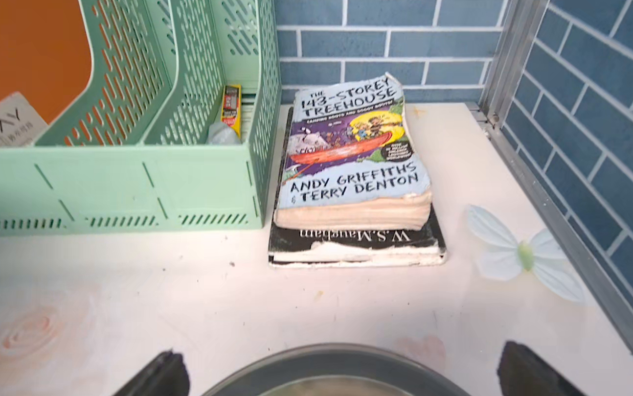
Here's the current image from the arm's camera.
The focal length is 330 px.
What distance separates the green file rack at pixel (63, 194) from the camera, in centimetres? 30.0 centimetres
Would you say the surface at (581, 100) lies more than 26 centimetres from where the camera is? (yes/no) Yes
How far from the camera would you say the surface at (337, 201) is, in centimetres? 27.8 centimetres
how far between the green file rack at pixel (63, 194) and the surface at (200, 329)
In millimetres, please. 169 millimetres
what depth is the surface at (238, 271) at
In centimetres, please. 29.5 centimetres
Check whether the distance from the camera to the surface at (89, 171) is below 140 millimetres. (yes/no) No
